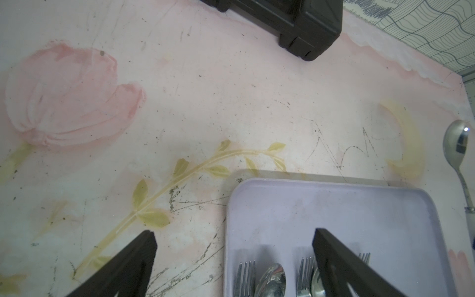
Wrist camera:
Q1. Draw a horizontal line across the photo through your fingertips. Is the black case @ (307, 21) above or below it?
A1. Above.

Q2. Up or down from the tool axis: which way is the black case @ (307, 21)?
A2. Up.

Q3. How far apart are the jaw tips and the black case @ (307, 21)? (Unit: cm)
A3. 26.7 cm.

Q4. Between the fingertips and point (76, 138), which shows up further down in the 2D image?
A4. The fingertips.

